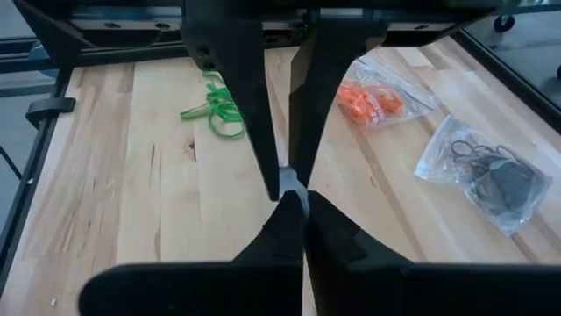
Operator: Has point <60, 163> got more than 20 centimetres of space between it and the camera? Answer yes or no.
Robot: yes
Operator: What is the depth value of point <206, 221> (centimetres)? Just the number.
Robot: 32
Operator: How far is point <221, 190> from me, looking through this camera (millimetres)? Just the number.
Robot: 343
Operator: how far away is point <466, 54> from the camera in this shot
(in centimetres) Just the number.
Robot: 55
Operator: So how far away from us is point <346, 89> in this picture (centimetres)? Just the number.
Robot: 44
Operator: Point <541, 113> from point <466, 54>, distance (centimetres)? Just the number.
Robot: 17
